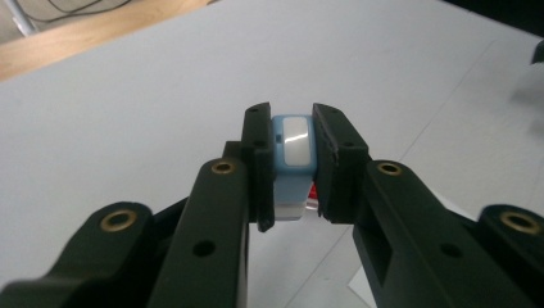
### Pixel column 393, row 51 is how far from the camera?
around 325 millimeters

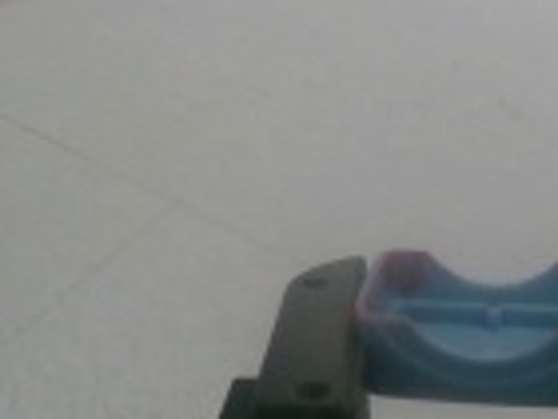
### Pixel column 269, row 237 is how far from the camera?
around 199 millimeters

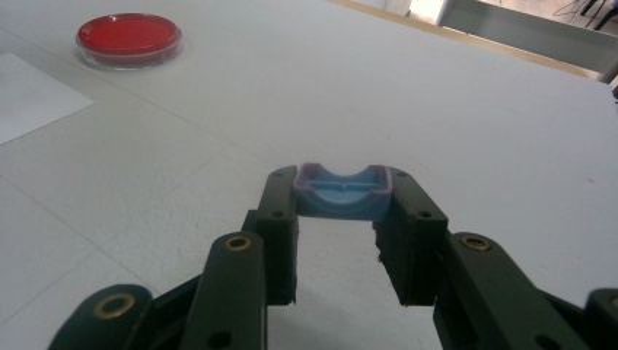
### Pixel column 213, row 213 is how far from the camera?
around 163 millimeters

